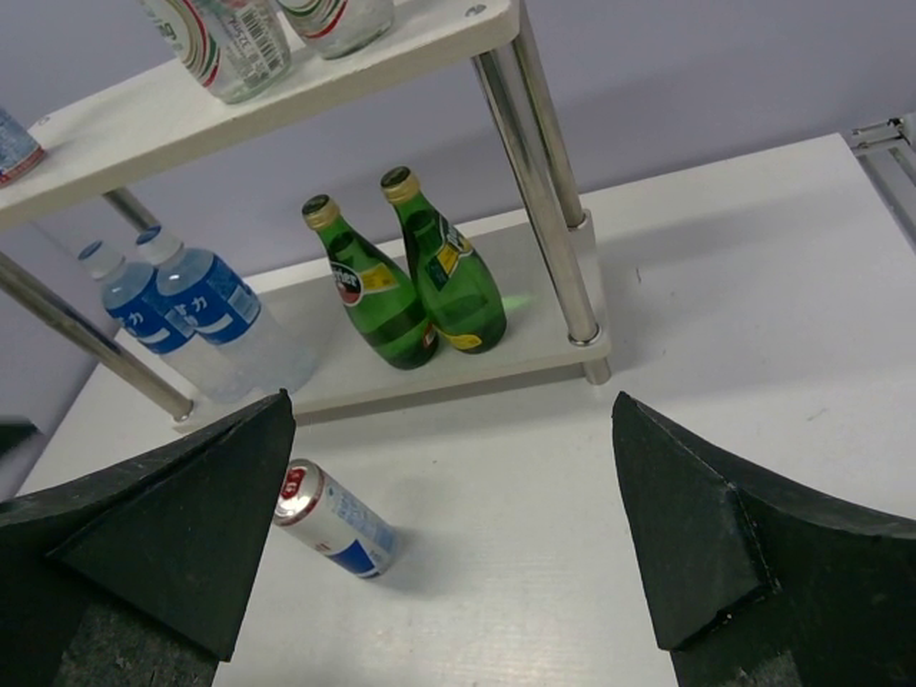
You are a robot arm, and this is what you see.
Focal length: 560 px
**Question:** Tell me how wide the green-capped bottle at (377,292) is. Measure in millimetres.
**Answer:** 54 mm or so.

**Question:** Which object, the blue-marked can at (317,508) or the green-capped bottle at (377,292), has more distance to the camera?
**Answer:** Probably the green-capped bottle.

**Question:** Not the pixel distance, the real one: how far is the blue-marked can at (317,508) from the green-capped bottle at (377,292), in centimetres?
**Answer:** Looks like 18.1 cm.

